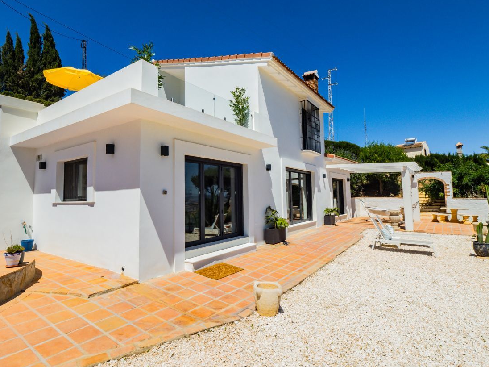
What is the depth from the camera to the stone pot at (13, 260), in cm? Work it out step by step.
Opposite edges: (4, 258), (22, 258)
Actual size across the view ≈ 34.1 cm
Apparent size = 22 − 4 = 18 px
Focal length ≈ 250 px
Depth = focal length × actual size ÷ apparent size = 250 × 34.1 ÷ 18 = 473.6 cm
